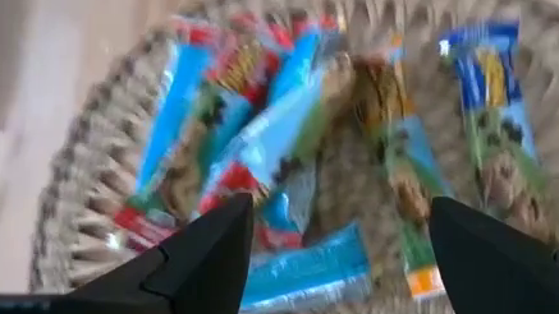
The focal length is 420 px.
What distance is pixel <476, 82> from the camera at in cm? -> About 20.7 cm.
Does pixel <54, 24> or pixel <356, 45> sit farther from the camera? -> Pixel <54, 24>.
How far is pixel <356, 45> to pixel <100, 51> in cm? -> About 16.3 cm.
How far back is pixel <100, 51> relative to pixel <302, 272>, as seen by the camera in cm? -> About 6.4 cm.
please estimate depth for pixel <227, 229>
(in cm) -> About 8.4 cm.
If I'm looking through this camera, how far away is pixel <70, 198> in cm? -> About 26.1 cm.
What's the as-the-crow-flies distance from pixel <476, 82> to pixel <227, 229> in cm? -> About 17.5 cm.
